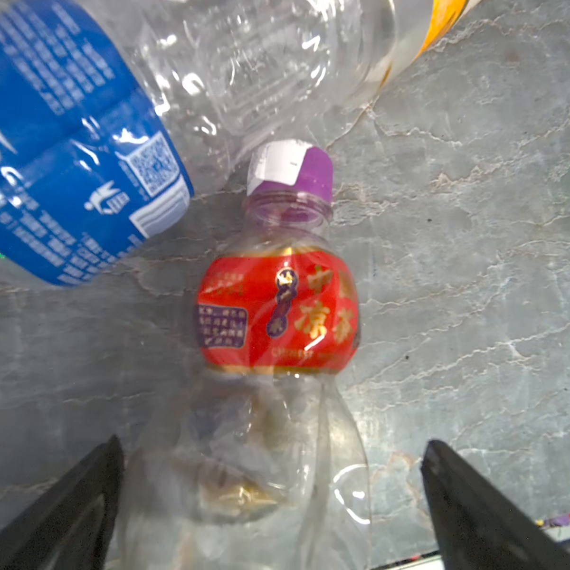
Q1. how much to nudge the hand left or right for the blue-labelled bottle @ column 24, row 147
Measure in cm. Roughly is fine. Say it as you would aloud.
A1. Five centimetres to the left

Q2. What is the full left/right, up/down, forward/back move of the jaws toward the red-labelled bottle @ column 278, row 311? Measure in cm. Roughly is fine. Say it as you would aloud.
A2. One centimetre to the right / four centimetres up / one centimetre forward

